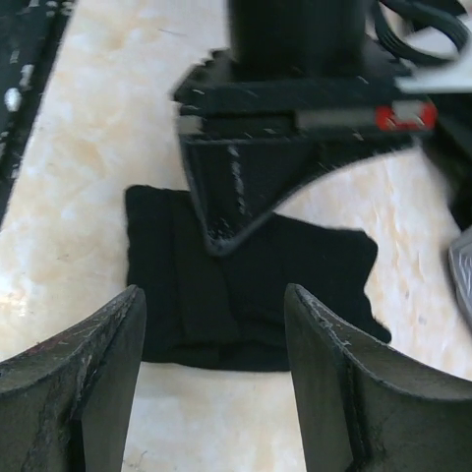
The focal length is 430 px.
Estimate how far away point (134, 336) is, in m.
0.127
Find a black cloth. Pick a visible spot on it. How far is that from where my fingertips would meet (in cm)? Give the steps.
Where the fingertips would meet: at (215, 297), depth ≈ 14.9 cm
Black cloth: at (212, 295), depth ≈ 23.7 cm
Ahead = object depth - fingertip depth = 23.7 - 14.9 = 8.8 cm
Right of the fingertips ≈ -0.4 cm
Down from the fingertips ≈ 1.1 cm
Distance = √(ahead² + right² + down²) = √(8.8² + (-0.4)² + 1.1²) = 8.9 cm
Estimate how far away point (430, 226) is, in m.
0.375
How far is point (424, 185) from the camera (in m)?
0.382
